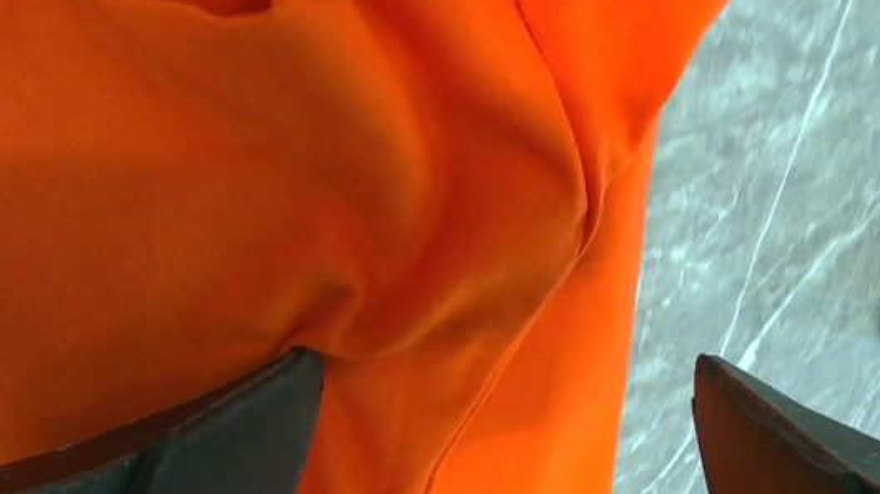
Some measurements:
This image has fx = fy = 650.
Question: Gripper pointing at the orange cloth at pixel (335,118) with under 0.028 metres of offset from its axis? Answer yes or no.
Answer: no

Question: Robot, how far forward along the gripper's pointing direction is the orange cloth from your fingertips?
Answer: ~0.021 metres

